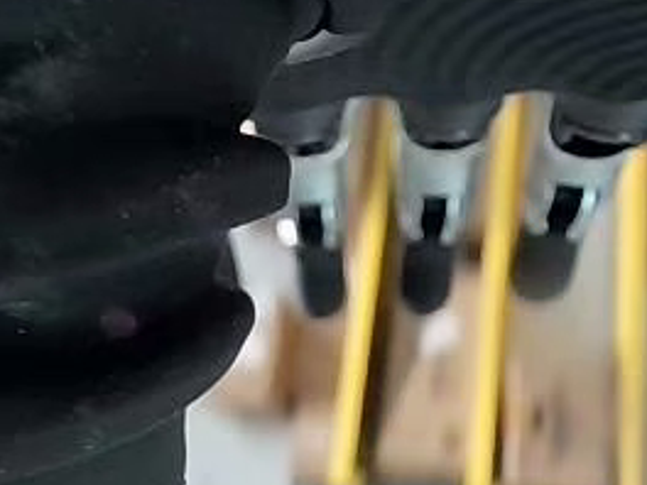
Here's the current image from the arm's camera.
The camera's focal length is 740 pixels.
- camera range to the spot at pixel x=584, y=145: 120 mm
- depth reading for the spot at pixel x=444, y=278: 168 mm
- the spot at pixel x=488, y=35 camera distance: 78 mm
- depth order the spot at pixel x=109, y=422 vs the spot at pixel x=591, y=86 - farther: the spot at pixel x=591, y=86
